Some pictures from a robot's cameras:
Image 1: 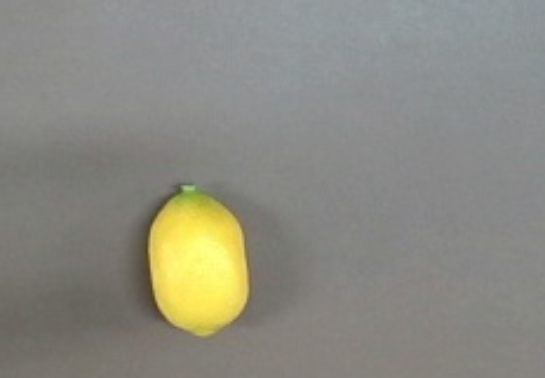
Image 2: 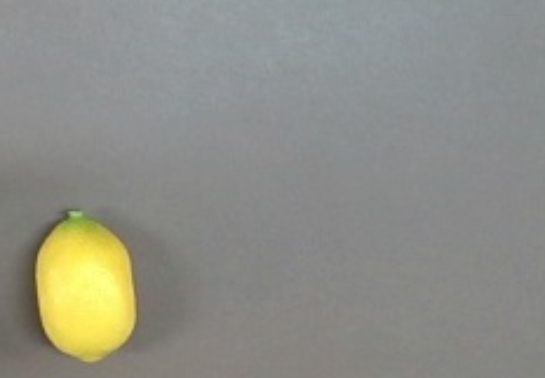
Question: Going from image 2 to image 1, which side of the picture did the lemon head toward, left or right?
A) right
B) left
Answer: A

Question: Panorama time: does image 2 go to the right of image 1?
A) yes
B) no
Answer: A

